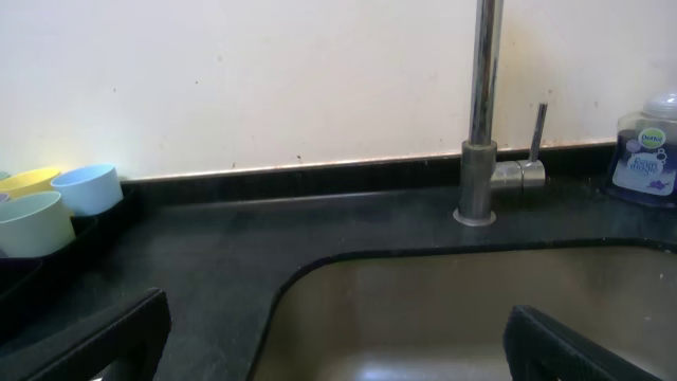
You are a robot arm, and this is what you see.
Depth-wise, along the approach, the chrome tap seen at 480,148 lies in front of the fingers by 11.5 in.
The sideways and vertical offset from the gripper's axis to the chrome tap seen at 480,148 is 6.0 in right and 2.4 in down.
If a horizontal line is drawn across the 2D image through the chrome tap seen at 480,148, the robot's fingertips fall below it.
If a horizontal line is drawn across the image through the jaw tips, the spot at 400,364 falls below it.
